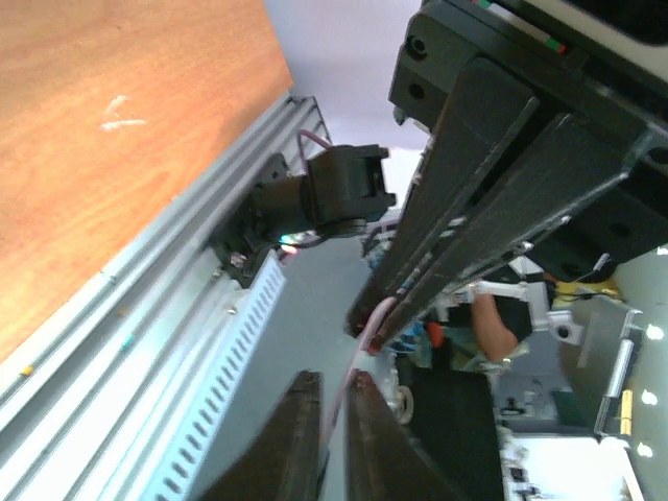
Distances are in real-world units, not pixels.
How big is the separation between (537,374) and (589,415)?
124.85 inches

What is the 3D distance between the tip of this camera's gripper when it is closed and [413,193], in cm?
5.4

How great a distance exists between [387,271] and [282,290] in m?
0.387

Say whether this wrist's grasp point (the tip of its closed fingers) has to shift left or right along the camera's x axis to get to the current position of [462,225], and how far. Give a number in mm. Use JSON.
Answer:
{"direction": "right", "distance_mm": 32}

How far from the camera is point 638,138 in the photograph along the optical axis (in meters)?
0.094

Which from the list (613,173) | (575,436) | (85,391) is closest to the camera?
(613,173)

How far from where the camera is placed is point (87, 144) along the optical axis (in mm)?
277

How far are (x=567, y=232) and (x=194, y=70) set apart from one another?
380 millimetres

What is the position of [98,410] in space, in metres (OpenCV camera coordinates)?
(-0.146, 0.103, 0.255)

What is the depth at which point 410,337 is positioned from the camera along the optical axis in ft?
2.689

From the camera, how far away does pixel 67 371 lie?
246 mm

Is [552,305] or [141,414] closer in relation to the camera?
[141,414]

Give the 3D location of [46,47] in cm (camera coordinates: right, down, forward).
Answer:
(-18.3, -12.8, 26.0)

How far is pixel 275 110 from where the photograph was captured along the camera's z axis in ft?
1.855

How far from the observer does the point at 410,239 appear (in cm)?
10.6

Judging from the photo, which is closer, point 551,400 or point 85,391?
point 85,391

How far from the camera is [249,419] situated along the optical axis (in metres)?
0.388

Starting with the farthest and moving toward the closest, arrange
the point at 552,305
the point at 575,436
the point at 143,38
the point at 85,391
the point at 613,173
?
1. the point at 575,436
2. the point at 552,305
3. the point at 143,38
4. the point at 85,391
5. the point at 613,173

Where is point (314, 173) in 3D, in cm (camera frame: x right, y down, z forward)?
(-1.6, -7.2, 40.1)

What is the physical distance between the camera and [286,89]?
0.602 meters

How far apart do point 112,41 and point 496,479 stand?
55.45 inches

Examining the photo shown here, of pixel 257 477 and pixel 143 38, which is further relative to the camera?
pixel 143 38

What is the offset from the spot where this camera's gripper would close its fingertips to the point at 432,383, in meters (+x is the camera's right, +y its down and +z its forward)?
(0.367, 0.457, 1.372)

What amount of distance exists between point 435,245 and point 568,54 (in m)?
0.059

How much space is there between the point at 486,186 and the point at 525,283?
0.731 meters

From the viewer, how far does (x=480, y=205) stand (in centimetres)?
10.0

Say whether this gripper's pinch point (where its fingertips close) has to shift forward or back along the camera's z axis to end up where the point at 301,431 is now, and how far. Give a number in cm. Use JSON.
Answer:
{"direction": "back", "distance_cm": 3.0}
